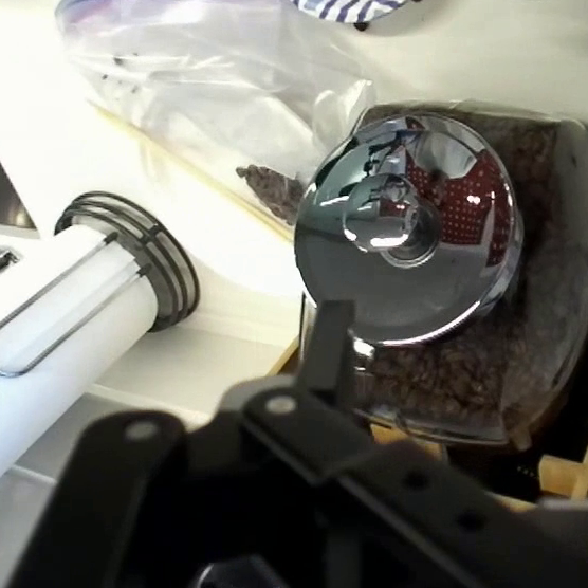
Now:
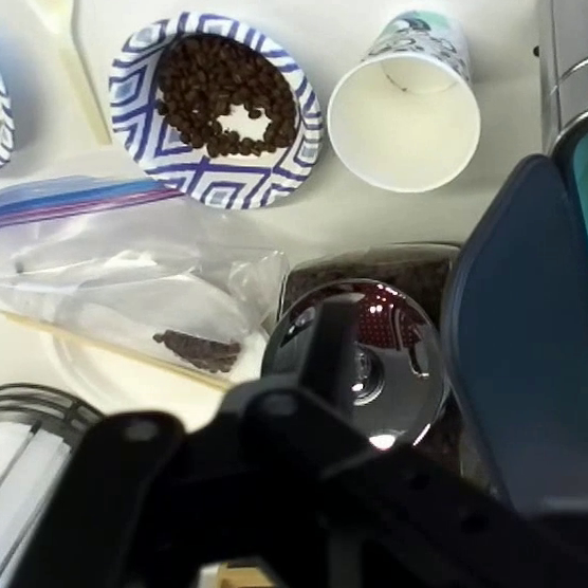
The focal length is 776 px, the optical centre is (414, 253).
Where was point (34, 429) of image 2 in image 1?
[108, 240]
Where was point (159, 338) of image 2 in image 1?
[241, 173]
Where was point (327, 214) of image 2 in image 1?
[435, 55]
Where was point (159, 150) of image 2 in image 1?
out of view
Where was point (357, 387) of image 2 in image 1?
[401, 242]
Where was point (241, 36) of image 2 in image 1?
out of view
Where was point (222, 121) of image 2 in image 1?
out of view
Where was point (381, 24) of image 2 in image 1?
out of view
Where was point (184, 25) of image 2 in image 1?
out of view
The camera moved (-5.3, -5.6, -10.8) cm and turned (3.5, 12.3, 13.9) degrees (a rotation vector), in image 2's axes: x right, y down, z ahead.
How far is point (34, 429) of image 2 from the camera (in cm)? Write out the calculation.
Same point in image 1: (108, 240)
Lens distortion: small
With the camera's turn undone = (108, 240) rotated by (-3.5, -12.3, -13.9) degrees = (-93, 393)
Shift in x = -93 - 34 = -127 px
Pixels from centre = -93 - 414 = -507 px
Depth = (focal length * move right - pixels from centre * move ahead) / shift = (776 * (-5.3) - (-507) * (-10.8)) / (-127) = (-4112.8 - 5475.6) / (-127) = -9588.4 / (-127) = 75.5 cm
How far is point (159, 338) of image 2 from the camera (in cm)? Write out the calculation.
Same point in image 1: (241, 173)
Lens distortion: small
With the camera's turn undone = (241, 173) rotated by (-3.5, -12.3, -13.9) degrees = (47, 284)
Shift in x = 47 - 159 = -112 px
Pixels from centre = 47 - 414 = -367 px
Depth = (focal length * move right - pixels from centre * move ahead) / shift = (776 * (-5.3) - (-367) * (-10.8)) / (-112) = (-4112.8 - 3963.6) / (-112) = -8076.4 / (-112) = 72.1 cm
